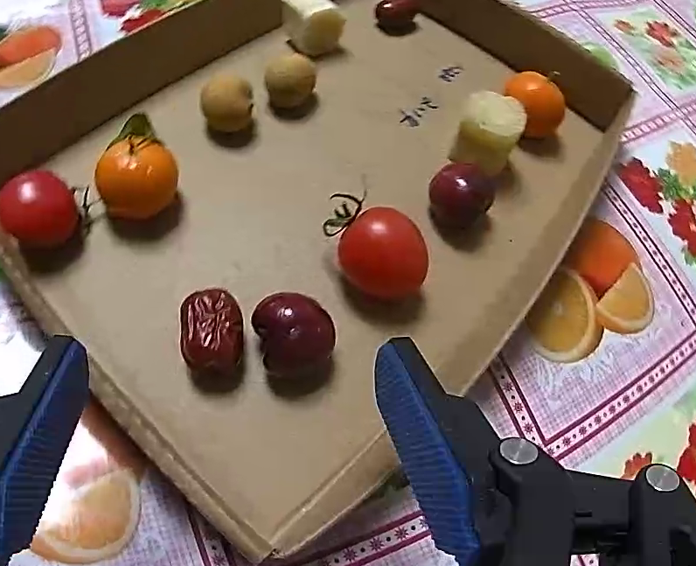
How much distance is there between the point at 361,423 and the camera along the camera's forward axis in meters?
0.188

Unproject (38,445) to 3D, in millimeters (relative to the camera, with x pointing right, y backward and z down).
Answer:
(-52, -80, 31)

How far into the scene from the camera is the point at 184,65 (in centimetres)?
25.8

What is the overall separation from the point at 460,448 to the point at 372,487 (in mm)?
61

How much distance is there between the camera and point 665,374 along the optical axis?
0.717ft

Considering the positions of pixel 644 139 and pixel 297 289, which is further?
pixel 644 139

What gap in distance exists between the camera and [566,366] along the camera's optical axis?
215 millimetres

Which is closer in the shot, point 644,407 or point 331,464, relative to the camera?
point 331,464

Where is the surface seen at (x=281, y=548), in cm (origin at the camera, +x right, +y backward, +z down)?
(-1.5, -13.9, 7.6)

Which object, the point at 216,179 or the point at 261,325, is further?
the point at 216,179

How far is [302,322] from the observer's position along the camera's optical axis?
17.6 cm

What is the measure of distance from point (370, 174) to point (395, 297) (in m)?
0.070

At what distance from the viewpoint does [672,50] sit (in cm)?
36.5

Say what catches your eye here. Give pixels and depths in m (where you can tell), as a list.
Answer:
- shallow cardboard tray [556, 207]
- tomato [383, 253]: 0.190 m
- dark plum [294, 334]: 0.175 m
- red date [212, 330]: 0.175 m

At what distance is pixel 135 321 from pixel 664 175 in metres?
0.302

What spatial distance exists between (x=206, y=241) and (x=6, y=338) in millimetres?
90

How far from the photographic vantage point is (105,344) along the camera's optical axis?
0.183 m

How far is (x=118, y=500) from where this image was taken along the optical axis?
0.158 m
